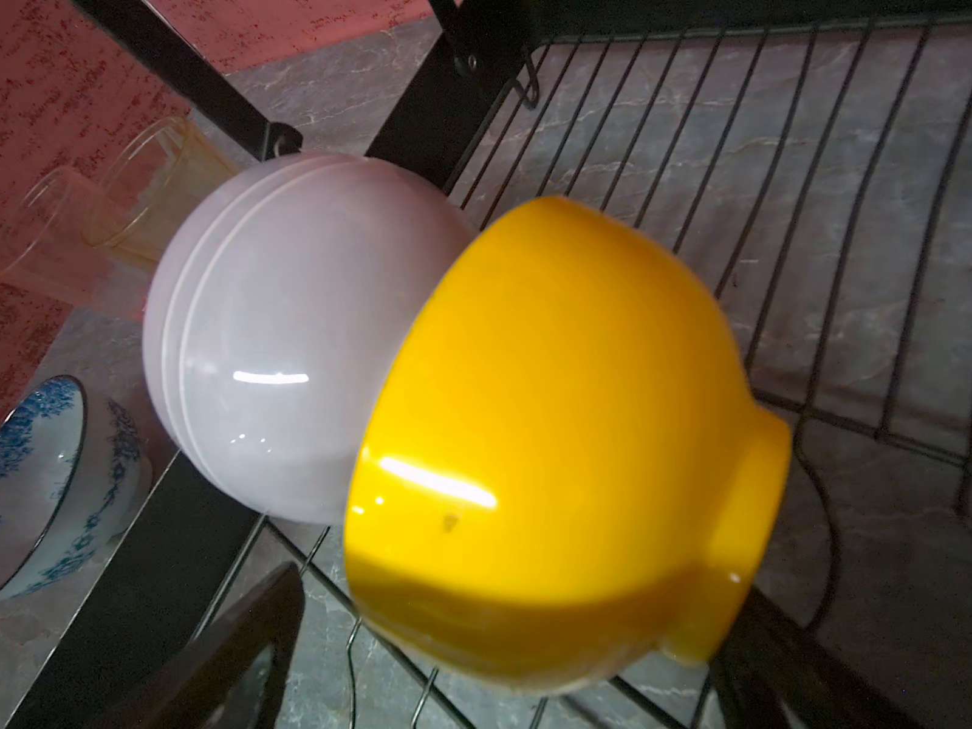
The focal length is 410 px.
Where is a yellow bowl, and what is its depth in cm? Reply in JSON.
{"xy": [568, 482], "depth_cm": 5.8}
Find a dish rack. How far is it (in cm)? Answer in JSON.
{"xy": [596, 102], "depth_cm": 20.4}
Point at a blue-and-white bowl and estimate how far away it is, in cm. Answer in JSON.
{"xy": [21, 509], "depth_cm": 25.9}
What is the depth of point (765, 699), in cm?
7.1
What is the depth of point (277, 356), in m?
0.089
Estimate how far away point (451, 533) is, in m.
0.061
